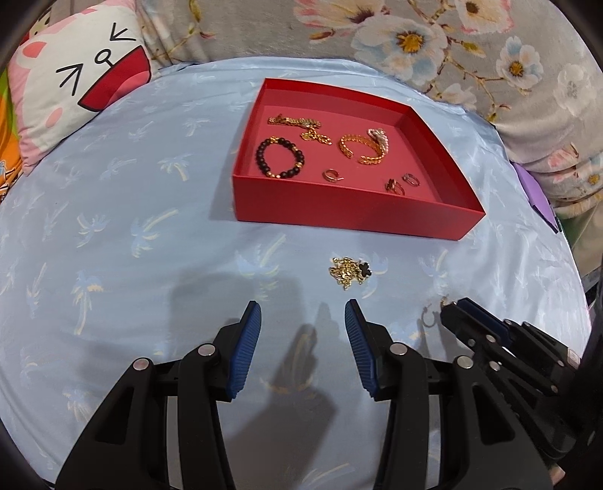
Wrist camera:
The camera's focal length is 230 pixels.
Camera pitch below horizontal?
~56 deg.
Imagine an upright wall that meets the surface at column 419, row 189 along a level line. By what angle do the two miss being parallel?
~88 deg.
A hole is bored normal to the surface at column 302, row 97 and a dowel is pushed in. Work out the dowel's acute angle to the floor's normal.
~84 deg.
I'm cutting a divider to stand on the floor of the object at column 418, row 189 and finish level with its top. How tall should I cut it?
~4.7 cm.
